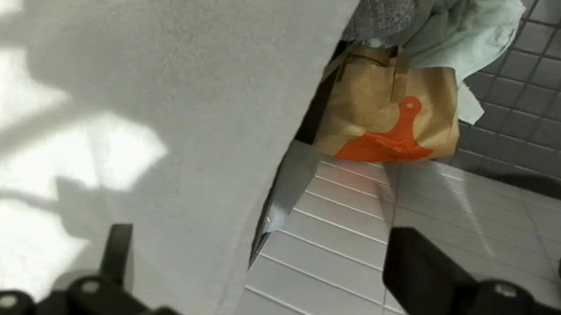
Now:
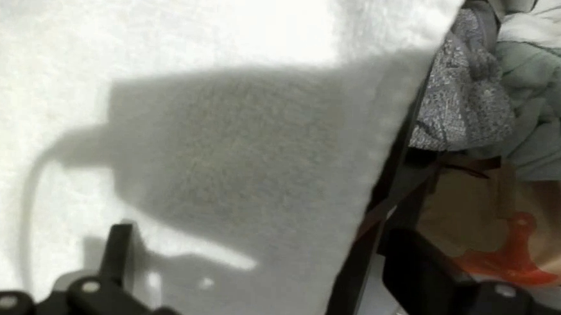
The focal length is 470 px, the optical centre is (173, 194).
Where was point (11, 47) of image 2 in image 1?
out of view
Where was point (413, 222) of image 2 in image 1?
[322, 109]
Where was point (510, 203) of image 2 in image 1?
[402, 88]
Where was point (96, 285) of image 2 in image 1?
on the gripper
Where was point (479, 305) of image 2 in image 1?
on the gripper
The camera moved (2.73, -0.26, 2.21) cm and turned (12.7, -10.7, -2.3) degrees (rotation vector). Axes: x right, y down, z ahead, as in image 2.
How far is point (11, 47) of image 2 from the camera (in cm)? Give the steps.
Match in image 1: out of view, so can't triangulate
Estimated depth: about 19.5 cm
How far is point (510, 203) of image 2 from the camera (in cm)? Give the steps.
Match in image 1: (402, 88)
Lens distortion: small
Without the rotation = (402, 88) rotated by (-12.7, 10.7, 2.3) degrees = (518, 200)
Disparity in x = 518 - 510 = 8 px, too small to triangulate
Estimated depth: about 64.2 cm
